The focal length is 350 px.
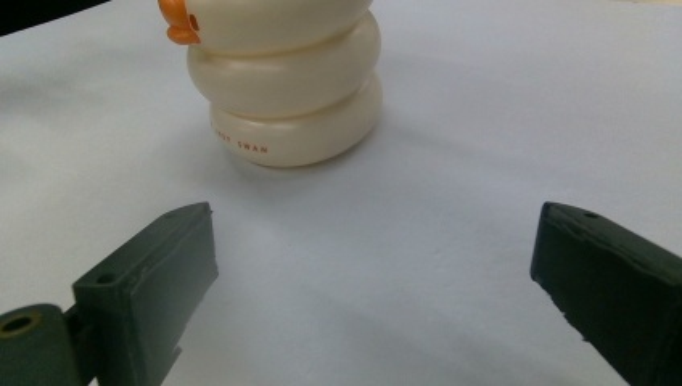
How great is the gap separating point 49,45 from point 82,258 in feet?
1.152

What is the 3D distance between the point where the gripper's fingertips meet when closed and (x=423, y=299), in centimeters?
4.7

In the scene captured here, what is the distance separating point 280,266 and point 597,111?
199 mm

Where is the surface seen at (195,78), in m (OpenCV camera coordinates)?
(-0.069, -0.054, 0.165)

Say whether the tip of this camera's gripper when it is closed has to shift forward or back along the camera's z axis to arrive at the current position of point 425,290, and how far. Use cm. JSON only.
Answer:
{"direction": "forward", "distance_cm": 2.4}

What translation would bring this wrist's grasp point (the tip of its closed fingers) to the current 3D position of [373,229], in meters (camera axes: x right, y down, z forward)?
(0.006, 0.010, 0.048)

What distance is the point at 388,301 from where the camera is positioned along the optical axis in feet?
0.442

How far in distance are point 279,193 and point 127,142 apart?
0.412 feet

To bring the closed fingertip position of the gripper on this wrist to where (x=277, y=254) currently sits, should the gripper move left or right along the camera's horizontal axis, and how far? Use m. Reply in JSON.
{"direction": "left", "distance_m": 0.037}

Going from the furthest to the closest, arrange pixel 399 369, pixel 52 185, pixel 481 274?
pixel 52 185
pixel 481 274
pixel 399 369

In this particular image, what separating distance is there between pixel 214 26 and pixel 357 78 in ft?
0.221

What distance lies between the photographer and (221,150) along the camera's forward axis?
21.4 centimetres

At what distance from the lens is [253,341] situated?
12.9 cm

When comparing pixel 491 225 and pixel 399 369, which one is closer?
pixel 399 369

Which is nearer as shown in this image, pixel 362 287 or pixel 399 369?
pixel 399 369

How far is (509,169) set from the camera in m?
0.177

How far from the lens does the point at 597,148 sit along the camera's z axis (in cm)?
18.1

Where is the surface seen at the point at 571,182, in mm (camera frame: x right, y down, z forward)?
(111, -5, 167)

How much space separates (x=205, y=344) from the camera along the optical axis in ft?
0.428

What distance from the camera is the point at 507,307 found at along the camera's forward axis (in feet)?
0.420

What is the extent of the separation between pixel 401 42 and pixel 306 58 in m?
0.171

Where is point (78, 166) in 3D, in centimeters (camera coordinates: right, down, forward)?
(-16.6, -1.6, 21.9)

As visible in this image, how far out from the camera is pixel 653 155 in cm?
17.3

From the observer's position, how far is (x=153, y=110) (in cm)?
25.8

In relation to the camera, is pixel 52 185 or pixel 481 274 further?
pixel 52 185

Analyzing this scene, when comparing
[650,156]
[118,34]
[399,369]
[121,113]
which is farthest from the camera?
[118,34]

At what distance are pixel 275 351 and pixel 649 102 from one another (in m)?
0.244
